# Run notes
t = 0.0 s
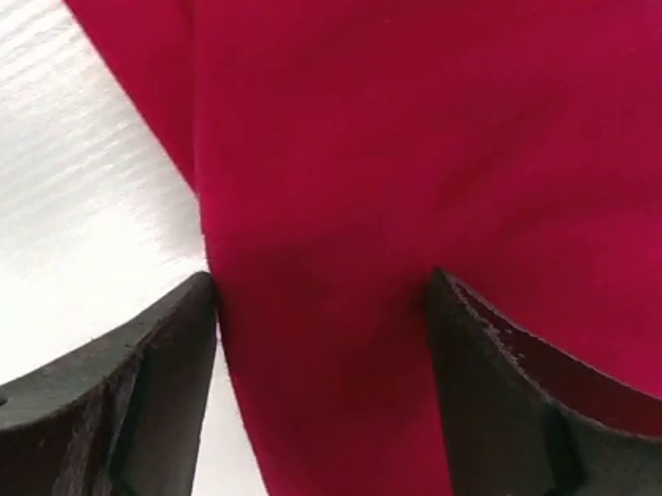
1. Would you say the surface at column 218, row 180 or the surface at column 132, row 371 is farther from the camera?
the surface at column 218, row 180
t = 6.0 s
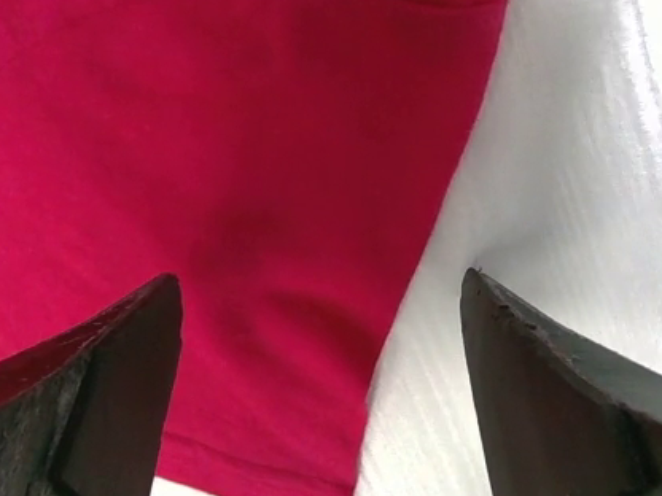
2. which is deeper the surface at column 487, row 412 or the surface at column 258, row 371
the surface at column 258, row 371
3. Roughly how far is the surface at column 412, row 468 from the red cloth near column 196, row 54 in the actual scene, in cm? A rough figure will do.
13 centimetres
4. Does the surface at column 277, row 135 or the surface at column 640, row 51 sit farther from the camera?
the surface at column 277, row 135
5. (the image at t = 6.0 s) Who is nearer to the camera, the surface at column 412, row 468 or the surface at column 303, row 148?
the surface at column 303, row 148
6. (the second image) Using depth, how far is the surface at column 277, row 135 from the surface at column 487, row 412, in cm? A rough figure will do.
7 centimetres
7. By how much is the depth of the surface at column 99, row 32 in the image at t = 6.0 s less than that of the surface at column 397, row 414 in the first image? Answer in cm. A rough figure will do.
2 centimetres
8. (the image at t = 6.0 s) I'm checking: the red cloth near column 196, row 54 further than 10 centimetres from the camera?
yes
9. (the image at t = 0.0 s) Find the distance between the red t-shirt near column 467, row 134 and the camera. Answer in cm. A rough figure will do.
14 centimetres
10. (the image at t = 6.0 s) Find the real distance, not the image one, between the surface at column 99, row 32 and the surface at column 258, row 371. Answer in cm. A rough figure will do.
10 centimetres
